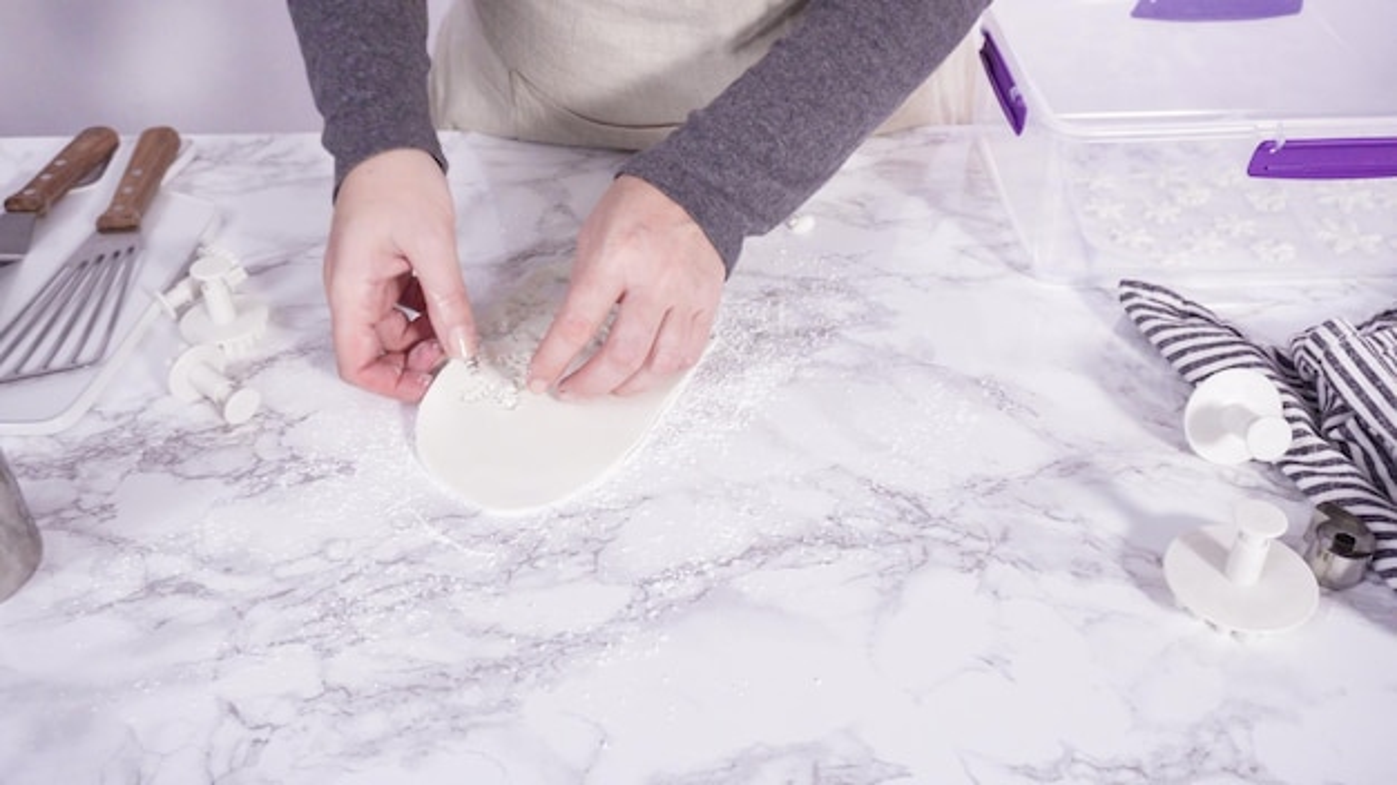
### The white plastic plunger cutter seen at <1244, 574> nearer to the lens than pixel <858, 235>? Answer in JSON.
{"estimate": true}

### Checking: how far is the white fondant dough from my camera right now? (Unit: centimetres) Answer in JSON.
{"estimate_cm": 100.8}

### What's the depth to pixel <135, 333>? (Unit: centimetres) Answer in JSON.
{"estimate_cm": 107.2}

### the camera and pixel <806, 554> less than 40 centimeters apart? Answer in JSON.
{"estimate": false}

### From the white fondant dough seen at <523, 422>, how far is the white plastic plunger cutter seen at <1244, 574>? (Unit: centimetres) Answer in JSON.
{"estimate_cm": 36.2}

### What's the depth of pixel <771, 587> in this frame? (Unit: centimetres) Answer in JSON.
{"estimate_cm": 92.3}

